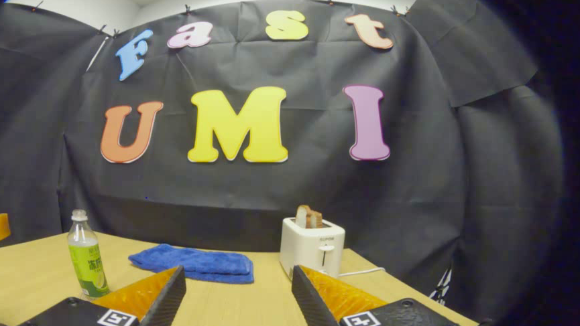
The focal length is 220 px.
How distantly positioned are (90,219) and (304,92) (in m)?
1.05

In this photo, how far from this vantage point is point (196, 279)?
422 mm

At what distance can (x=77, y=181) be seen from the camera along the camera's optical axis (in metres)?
0.58

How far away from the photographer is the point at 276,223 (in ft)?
2.22

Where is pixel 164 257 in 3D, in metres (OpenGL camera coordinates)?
(-0.343, -0.308, -0.474)

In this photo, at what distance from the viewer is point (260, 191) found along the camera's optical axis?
2.232 feet

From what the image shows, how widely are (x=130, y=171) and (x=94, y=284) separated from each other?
0.56 meters

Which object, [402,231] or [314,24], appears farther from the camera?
[314,24]

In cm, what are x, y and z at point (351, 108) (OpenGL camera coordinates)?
(22.6, 21.8, -71.5)

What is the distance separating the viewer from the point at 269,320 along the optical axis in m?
0.30

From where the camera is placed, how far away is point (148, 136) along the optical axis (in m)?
0.67

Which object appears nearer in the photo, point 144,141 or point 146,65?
point 144,141

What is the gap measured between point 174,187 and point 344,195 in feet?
1.91

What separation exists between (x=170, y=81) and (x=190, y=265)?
2.597ft

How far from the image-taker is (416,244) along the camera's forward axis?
680 millimetres

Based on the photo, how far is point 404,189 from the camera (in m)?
0.71
